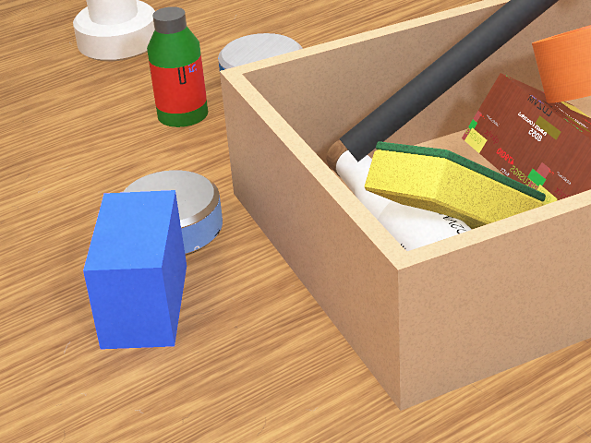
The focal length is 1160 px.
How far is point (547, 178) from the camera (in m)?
0.868
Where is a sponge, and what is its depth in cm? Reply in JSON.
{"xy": [447, 185], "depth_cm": 79.4}
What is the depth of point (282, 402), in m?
0.791
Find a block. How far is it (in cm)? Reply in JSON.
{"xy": [137, 269], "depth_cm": 80.6}
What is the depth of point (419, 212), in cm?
85.6
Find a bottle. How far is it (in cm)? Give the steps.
Pixel: (176, 70)
Endpoints: (167, 8), (184, 126)
Apparent size = sqrt((184 - 167)^2 + (126 - 8)^2) = 119 px
True size: about 11.2 cm
Depth = focal length * true size / apparent size = 1160 * 11.2 / 119 = 109.2 cm
